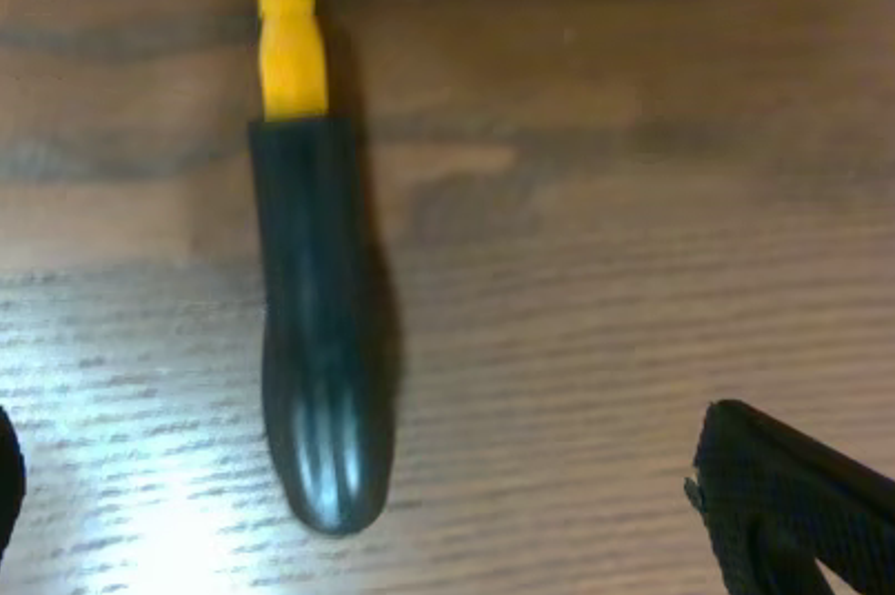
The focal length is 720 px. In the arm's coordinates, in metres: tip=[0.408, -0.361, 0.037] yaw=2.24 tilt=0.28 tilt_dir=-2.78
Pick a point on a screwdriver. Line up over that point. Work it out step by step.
Screwdriver: at (323, 338)
Going straight down, the gripper lands at: (329, 376)
Offset right in the picture: about 0.000 m
Offset up in the picture: about 0.006 m
Picture right, in the arm's axes = (cos(yaw), sin(yaw)) = (cos(2.24), sin(2.24)) = (-0.620, 0.784)
Picture up, in the arm's axes = (-sin(yaw), cos(yaw)) = (-0.784, -0.620)
Move = offset right * picture right + offset up * picture up = 0.000 * (-0.620, 0.784) + 0.006 * (-0.784, -0.620) = (-0.005, -0.004) m
New position = tip + move = (0.408, -0.361) + (-0.005, -0.004) = (0.403, -0.365) m
Length of the move = sqrt((-0.005)^2 + (-0.004)^2) = 0.006 m
Already lined up (within 0.02 m)? 0.006 < 0.02, so yes
